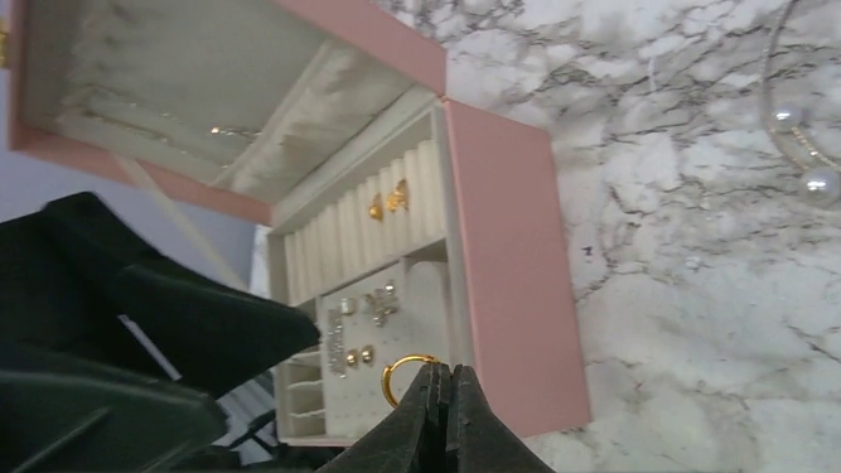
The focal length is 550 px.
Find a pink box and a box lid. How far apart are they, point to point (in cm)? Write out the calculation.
Pink box: at (270, 120), depth: about 32.0 cm
Box lid: at (222, 88), depth: about 30.1 cm
Gap across the image: about 2.3 cm
Depth gap = 32.0 - 30.1 = 1.9 cm
Total distance = sqrt(gap across the image^2 + depth gap^2) = sqrt(2.3^2 + 1.9^2) = 3.0 cm
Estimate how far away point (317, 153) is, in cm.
35.1
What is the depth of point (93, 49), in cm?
27.3
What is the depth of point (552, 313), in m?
0.295
